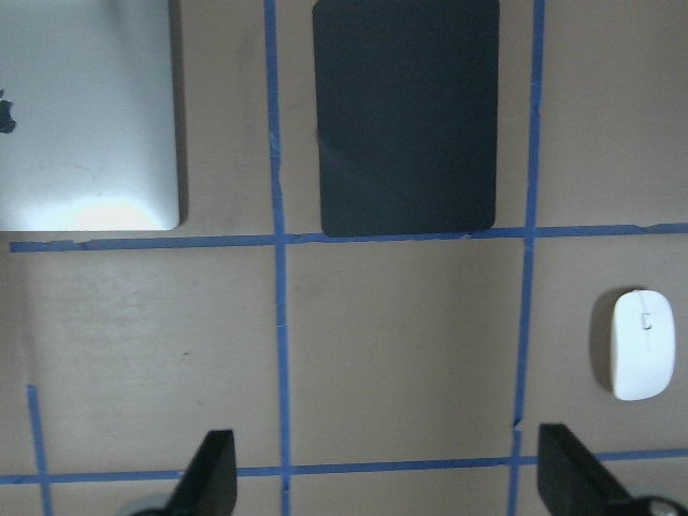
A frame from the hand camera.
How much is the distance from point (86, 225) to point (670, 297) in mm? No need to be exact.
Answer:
567 millimeters.
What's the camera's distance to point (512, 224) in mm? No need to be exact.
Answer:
477 millimeters.
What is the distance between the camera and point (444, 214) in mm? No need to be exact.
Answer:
471 millimeters.
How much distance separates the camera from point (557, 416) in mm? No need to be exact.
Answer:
517 millimeters.
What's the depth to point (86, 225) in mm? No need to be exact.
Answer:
457 millimeters.
